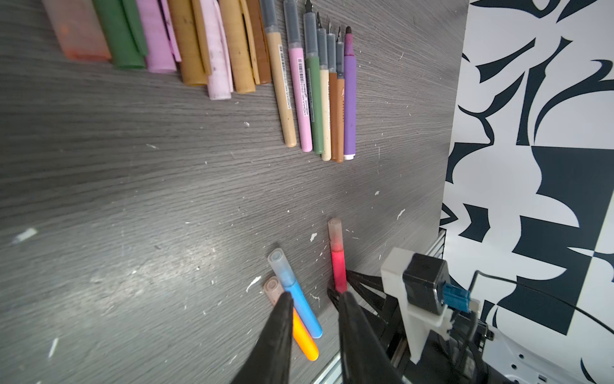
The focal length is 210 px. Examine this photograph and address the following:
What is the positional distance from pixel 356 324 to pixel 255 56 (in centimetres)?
15.7

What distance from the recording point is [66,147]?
10.2 centimetres

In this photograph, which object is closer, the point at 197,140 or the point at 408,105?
the point at 197,140

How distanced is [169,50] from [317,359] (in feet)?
1.116

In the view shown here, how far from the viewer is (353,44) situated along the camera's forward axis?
0.238 meters

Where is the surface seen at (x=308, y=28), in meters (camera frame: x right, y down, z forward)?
(-0.005, -0.121, 0.179)

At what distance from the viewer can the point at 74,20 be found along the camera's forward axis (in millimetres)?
90

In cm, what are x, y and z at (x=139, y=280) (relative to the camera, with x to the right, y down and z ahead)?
(-10.7, 5.6, 13.1)

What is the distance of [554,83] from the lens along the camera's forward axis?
475 millimetres

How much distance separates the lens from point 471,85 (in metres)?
0.576

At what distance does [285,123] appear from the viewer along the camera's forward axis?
0.180 meters

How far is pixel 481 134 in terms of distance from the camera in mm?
579

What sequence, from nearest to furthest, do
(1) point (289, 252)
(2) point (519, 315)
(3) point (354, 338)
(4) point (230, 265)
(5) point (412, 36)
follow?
(3) point (354, 338) → (4) point (230, 265) → (1) point (289, 252) → (5) point (412, 36) → (2) point (519, 315)

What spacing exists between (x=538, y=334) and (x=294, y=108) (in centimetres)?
84.1

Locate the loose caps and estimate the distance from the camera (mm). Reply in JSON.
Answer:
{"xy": [196, 43], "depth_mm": 122}

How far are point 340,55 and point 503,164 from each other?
0.584 m

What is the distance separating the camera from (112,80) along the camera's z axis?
10.9 cm

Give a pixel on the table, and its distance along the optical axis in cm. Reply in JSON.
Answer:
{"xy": [133, 199], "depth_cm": 12.3}
